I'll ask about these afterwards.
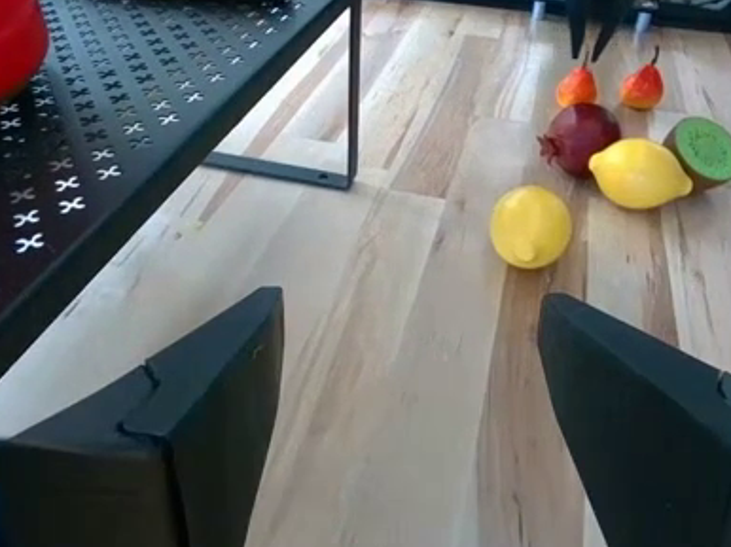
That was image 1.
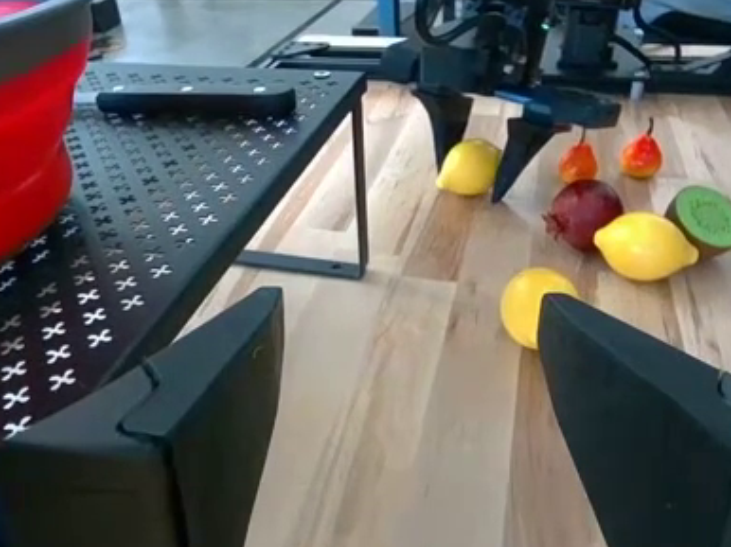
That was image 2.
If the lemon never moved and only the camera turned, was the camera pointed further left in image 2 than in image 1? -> no
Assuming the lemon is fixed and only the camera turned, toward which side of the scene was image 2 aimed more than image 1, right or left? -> right
